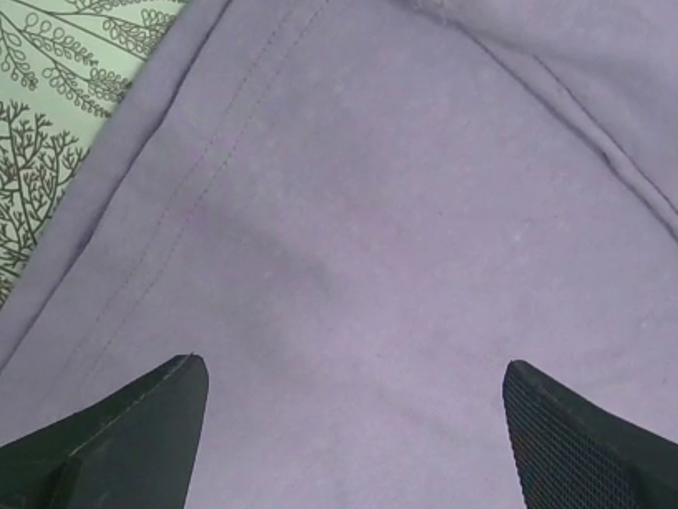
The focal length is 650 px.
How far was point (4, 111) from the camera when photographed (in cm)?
16.3

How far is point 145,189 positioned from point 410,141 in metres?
0.08

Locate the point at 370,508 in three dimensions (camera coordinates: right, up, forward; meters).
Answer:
(0.012, -0.094, 0.235)

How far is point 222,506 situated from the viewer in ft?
0.70

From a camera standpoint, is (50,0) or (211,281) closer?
(50,0)

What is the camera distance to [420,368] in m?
0.23

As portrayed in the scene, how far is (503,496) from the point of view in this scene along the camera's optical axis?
25.8 centimetres

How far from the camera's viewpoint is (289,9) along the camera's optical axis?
0.594ft

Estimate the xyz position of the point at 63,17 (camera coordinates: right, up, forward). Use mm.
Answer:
(-67, 58, 163)

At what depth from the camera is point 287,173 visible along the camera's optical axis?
192 millimetres

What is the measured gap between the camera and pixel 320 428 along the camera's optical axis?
0.717ft

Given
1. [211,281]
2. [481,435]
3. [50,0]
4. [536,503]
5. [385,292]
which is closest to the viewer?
[536,503]

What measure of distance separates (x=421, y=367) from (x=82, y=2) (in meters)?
0.15

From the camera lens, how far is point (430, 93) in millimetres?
202

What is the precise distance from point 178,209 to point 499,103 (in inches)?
4.21

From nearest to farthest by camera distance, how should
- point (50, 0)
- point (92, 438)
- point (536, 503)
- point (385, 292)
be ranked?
point (92, 438)
point (536, 503)
point (50, 0)
point (385, 292)

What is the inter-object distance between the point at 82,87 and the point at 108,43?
1.3 centimetres

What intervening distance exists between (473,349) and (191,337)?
101mm

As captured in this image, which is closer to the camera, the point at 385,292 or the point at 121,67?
the point at 121,67

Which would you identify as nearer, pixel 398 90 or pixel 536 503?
pixel 536 503

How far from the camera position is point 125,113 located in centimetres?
17.3

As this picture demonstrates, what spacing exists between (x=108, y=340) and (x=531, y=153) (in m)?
0.15

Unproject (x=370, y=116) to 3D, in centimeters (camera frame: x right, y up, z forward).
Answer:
(1.0, 4.1, 19.7)
